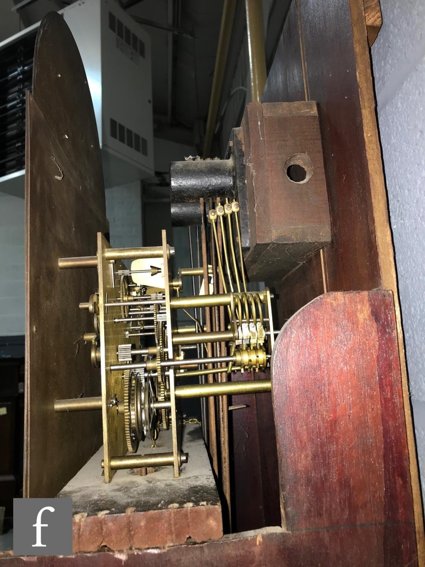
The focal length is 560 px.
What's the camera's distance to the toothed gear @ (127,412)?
0.417 metres
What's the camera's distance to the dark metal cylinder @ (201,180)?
0.489 metres
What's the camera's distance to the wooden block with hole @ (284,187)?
0.413 metres
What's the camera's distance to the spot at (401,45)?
0.347 metres
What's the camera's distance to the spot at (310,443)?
0.341 metres
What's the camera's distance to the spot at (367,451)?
0.337 metres
